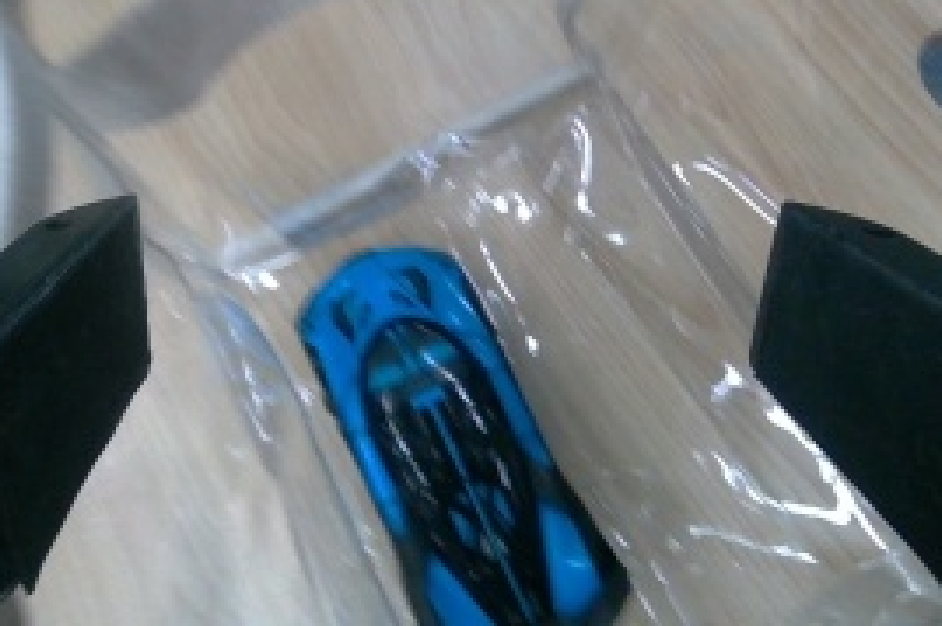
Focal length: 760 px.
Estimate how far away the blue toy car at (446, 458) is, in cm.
25.9
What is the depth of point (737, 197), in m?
0.314
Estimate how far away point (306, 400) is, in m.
0.294
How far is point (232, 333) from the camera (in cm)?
30.4
